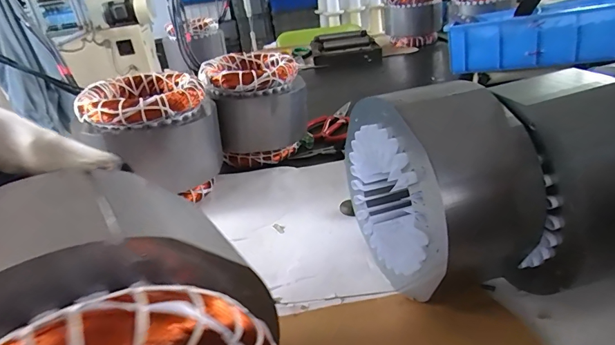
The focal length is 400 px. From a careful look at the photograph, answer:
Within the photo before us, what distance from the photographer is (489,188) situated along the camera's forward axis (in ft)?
0.856

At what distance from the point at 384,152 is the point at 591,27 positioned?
0.585m

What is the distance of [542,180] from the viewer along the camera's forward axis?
24.9 cm

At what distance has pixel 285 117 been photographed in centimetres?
53.3

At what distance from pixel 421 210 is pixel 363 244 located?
0.124 metres

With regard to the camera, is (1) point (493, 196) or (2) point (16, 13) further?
(2) point (16, 13)

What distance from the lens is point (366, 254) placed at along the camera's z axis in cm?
36.2

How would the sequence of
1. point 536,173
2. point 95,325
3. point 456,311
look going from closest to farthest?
1. point 95,325
2. point 536,173
3. point 456,311

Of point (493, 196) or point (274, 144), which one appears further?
point (274, 144)

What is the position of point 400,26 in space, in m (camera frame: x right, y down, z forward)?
(0.254, -0.399, 1.084)

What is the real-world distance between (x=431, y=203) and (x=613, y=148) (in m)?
0.118

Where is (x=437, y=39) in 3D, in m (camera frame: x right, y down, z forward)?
(0.350, -0.359, 1.072)

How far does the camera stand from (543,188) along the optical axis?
24.9 cm

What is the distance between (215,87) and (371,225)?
28.6 cm

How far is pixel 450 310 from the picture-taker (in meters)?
0.286

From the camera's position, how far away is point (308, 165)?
545mm

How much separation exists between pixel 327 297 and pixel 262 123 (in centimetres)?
27.0

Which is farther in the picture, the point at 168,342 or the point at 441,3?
the point at 441,3

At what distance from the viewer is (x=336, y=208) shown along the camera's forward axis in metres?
0.437

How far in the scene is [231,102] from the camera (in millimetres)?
499

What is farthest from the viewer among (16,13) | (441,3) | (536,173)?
(16,13)

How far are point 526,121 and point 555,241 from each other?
0.261ft

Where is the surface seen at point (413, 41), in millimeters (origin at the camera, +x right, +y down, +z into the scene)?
(283, -352, 1061)
